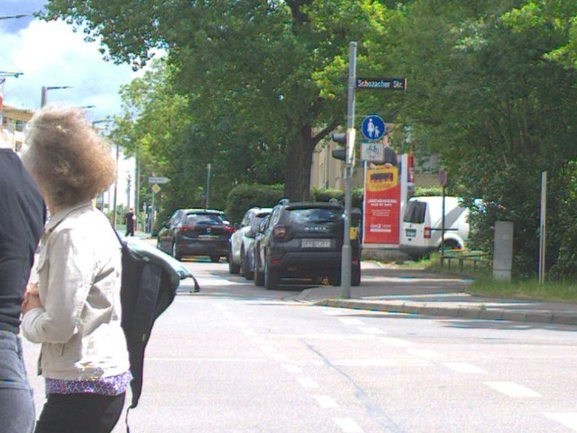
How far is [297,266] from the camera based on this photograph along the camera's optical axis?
50.4 m

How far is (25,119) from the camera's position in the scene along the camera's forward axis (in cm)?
645

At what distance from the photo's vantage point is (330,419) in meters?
17.5

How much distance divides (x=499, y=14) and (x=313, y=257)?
5662mm

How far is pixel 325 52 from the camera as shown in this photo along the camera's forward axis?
262ft

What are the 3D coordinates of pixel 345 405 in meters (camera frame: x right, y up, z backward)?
(0.40, -1.30, -18.61)

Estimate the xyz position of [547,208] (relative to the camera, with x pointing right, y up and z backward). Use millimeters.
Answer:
(4574, 135, -47368)

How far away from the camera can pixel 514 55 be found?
44.4 meters

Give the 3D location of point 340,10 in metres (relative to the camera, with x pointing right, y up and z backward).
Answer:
(1.54, 6.07, -79.62)

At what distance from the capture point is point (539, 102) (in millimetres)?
50648

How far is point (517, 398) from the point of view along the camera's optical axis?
19350 mm

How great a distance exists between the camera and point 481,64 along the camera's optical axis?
147 feet

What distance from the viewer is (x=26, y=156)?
6.51 metres
